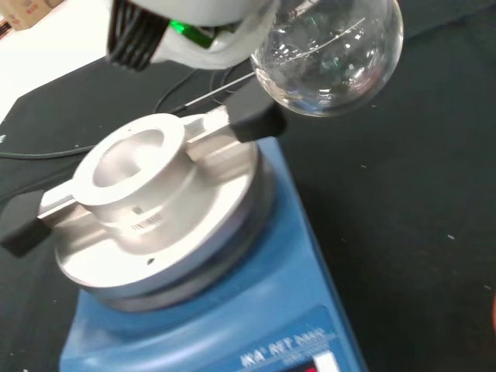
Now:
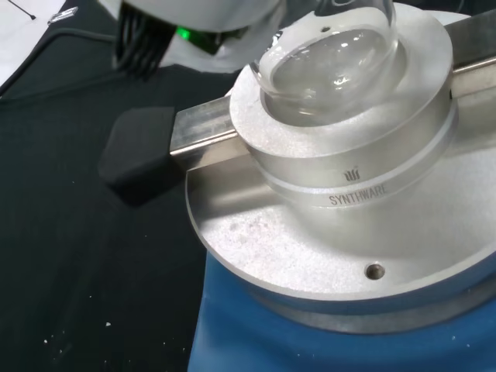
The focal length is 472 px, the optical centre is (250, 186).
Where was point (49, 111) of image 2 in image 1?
out of view
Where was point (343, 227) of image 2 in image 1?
[141, 242]
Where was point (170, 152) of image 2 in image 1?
[38, 216]
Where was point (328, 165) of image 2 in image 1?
[121, 205]
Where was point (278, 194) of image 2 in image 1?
[108, 232]
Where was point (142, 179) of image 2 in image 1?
[20, 237]
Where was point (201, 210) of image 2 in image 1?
[63, 252]
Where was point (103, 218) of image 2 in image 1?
[21, 293]
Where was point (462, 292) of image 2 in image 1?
[208, 267]
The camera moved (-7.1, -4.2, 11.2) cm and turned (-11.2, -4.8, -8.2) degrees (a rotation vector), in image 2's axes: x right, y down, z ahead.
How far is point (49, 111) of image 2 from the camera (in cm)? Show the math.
In image 1: out of view, so can't triangulate
Depth by eye ≈ 50.0 cm
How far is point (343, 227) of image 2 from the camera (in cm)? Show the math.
In image 1: (141, 242)
Lens distortion: small
Corrected for the turn = (141, 242) rotated by (11.2, 4.8, 8.2) degrees = (182, 136)
Parallax in x = 182 - 343 = -161 px
Pixels from centre = 182 - 250 = -68 px
Depth = (focal length * move right - pixels from centre * move ahead) / parallax = (472 * (-7.1) - (-68) * 11.2) / (-161) = (-3351.2 - (-761.6)) / (-161) = -2589.6 / (-161) = 16.1 cm
